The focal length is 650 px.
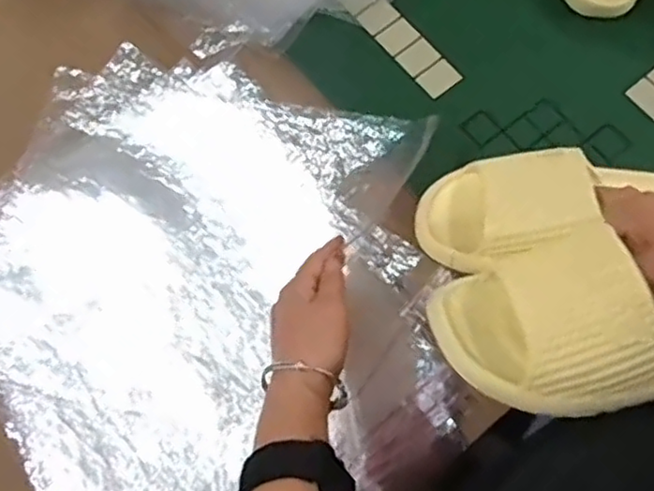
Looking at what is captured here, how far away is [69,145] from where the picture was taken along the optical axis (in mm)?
609

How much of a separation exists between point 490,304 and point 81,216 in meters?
0.379

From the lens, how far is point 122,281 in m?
0.588

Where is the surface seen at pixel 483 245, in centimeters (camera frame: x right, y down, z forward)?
(11.0, -0.1, 46.3)

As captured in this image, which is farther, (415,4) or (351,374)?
(415,4)

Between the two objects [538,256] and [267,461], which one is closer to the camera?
[267,461]

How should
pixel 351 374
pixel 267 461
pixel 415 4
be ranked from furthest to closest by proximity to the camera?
pixel 415 4 > pixel 351 374 > pixel 267 461

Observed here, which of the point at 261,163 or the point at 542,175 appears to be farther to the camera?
the point at 261,163

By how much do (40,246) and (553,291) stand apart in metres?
0.437

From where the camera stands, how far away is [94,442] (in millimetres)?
550

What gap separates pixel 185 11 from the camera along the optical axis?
64.6 centimetres

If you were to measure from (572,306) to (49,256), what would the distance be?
440 millimetres

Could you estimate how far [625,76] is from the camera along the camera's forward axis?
0.631 metres

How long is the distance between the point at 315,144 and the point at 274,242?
0.308 feet

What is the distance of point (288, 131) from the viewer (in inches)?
23.15

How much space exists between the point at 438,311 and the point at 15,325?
1.204 feet

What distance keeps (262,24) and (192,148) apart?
14.7 cm

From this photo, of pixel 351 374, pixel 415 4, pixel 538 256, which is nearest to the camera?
pixel 538 256

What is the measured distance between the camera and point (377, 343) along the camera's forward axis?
58.4 cm

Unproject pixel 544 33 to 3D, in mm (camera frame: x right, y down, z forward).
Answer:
(222, -217, 647)

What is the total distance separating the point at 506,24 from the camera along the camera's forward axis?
2.125 feet

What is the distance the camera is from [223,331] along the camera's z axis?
0.575 metres

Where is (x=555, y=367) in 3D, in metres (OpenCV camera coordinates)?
(0.136, 0.072, 0.397)
